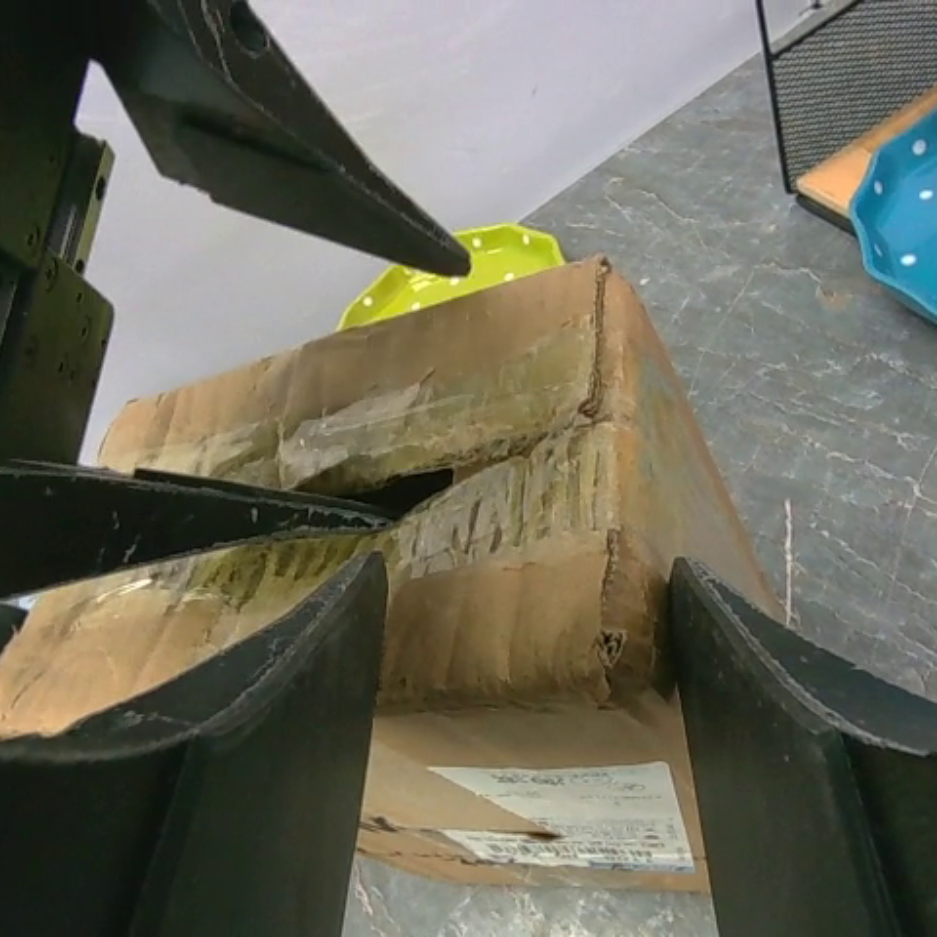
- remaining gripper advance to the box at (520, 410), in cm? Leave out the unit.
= 3.3
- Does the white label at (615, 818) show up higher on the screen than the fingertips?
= no
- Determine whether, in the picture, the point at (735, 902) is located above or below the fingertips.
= below
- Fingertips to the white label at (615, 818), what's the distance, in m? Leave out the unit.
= 0.083
